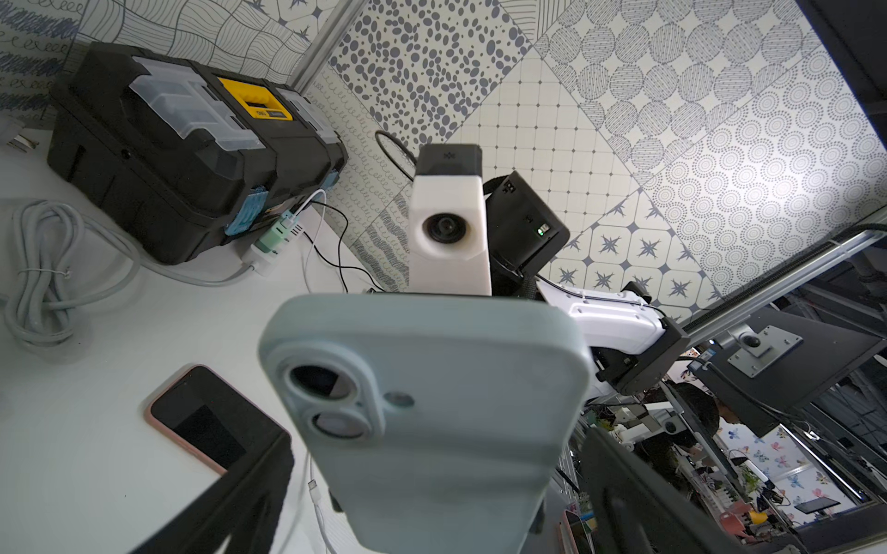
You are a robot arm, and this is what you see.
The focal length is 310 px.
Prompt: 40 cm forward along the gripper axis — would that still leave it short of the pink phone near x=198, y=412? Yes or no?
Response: No

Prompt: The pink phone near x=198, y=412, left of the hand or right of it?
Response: left

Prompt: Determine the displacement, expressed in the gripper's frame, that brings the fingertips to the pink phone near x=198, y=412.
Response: Left: 26.7 cm, down: 20.2 cm, forward: 18.1 cm

